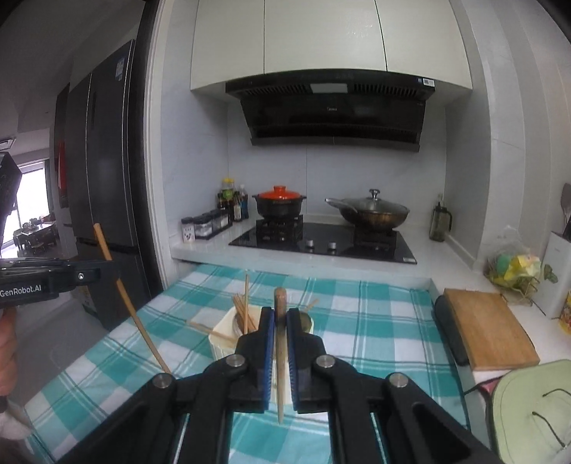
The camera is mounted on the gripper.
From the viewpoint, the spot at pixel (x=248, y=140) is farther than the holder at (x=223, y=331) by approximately 92.6 centimetres.
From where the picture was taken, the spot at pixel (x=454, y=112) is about 83.0 centimetres away.
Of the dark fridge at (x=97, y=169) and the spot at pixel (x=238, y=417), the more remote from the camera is the dark fridge at (x=97, y=169).
